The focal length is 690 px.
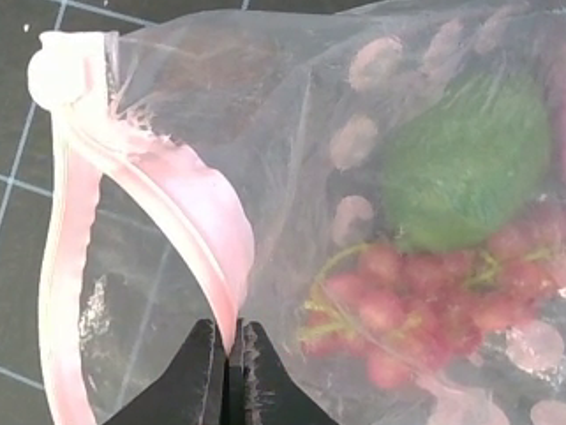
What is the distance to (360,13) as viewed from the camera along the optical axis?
14.45 inches

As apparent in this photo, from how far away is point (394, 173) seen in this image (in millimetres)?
357

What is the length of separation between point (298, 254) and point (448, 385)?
0.328 ft

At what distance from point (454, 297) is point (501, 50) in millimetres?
124

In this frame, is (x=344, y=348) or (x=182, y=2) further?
(x=182, y=2)

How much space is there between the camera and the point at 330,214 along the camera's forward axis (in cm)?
36.2

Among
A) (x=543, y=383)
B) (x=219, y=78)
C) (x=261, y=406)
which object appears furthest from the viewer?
(x=219, y=78)

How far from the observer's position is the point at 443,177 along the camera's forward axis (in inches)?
13.86

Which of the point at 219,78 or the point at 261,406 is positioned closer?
the point at 261,406

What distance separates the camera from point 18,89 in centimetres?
39.8

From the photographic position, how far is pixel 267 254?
1.199ft

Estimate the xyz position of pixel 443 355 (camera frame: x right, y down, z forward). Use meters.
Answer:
(0.080, 0.072, 0.347)

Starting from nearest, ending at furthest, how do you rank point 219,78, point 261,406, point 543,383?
point 261,406
point 543,383
point 219,78

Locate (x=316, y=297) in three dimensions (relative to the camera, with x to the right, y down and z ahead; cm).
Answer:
(1.7, 4.4, 35.9)

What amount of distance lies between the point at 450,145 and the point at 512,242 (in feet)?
0.186

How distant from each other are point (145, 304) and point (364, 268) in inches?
4.77

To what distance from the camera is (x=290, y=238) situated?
1.194 ft

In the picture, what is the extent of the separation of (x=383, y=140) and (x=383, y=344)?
0.104 metres

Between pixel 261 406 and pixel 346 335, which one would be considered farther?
pixel 346 335

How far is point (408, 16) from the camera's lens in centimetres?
36.2

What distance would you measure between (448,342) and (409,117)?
115 mm

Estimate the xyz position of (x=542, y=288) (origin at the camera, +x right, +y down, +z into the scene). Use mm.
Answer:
(125, 37, 341)

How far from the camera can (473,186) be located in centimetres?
34.9
